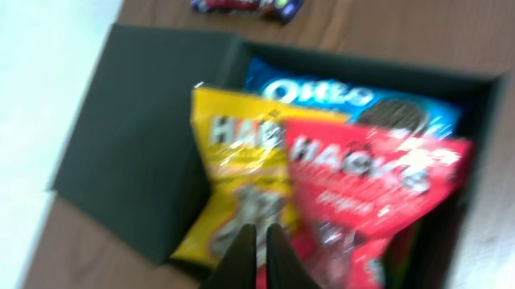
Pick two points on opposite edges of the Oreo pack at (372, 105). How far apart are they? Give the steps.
Real size ≈ 16.2 cm
Edges: (247, 77), (455, 125)
Apparent size = √((455 − 247)² + (125 − 77)²) = 213 px
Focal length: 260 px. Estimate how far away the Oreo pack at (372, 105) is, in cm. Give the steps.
Distance = focal length × real size ÷ apparent size = 260 × 16.2 ÷ 213 = 19.8 cm
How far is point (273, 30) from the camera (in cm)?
30.0
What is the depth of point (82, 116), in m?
0.281
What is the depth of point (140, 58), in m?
0.256
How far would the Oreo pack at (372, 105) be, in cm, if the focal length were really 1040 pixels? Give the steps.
Distance = focal length × real size ÷ apparent size = 1040 × 16.2 ÷ 213 = 79.1 cm
